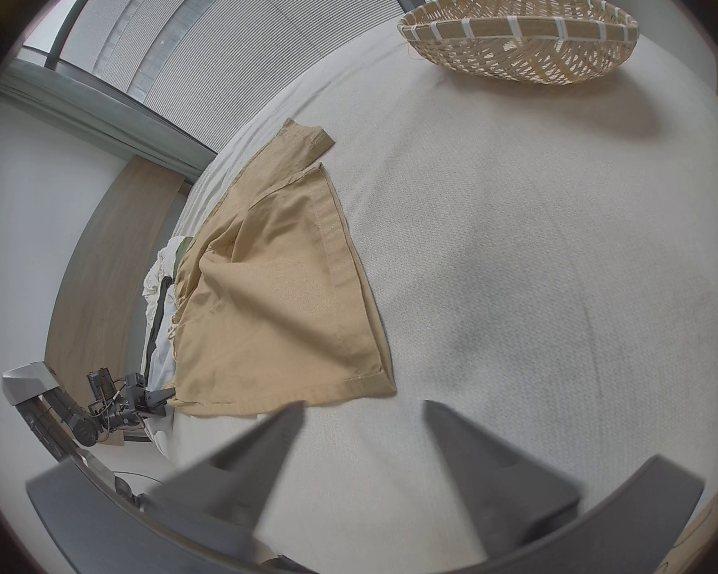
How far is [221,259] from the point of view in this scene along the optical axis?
27.4 centimetres

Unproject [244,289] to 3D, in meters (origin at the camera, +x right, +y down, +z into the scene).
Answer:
(-0.120, 0.002, 0.205)

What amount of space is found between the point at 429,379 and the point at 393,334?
0.03 meters

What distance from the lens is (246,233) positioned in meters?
0.25

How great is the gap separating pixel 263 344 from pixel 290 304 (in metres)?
0.06

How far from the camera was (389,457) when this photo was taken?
0.332 ft

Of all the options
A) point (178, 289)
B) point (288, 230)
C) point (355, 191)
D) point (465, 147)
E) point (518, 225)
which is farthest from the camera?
point (178, 289)

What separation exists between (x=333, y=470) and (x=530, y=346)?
14.4 centimetres

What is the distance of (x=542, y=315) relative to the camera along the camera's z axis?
3.20 inches

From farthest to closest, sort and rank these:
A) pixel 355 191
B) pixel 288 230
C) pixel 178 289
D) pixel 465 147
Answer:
pixel 178 289
pixel 288 230
pixel 355 191
pixel 465 147

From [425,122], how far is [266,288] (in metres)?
0.22

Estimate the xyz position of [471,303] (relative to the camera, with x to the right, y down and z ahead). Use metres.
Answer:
(0.059, 0.008, 0.103)

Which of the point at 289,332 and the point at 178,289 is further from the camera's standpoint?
the point at 178,289

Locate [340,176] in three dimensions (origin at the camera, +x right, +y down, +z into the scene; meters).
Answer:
(-0.020, -0.115, 0.207)

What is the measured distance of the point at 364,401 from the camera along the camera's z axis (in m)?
0.12

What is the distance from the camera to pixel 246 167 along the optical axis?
1.359 feet

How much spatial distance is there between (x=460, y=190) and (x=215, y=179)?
2.871 feet

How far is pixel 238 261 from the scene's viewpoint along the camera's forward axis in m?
0.25

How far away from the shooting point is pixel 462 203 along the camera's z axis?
122 millimetres

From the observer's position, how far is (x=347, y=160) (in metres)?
0.21

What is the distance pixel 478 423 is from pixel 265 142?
602mm

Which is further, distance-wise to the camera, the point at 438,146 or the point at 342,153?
the point at 342,153
